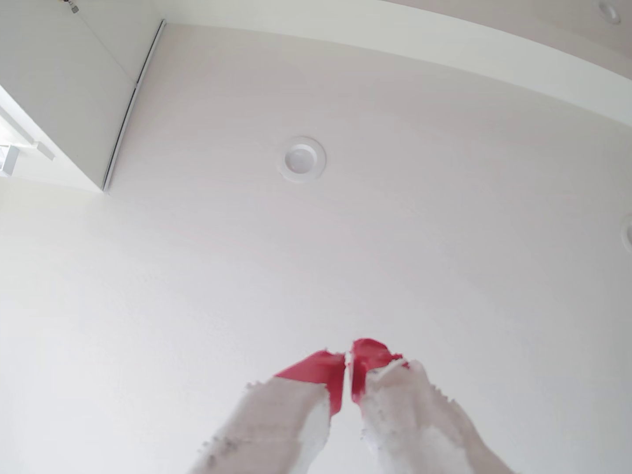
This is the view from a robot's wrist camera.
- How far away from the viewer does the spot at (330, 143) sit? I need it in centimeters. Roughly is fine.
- About 115 cm.
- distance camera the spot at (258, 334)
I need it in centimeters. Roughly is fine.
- About 106 cm.
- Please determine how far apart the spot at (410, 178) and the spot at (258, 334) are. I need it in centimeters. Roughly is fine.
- About 45 cm.
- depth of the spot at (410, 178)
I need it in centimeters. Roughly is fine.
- About 114 cm.
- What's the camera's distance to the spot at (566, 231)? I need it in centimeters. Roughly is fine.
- About 112 cm.
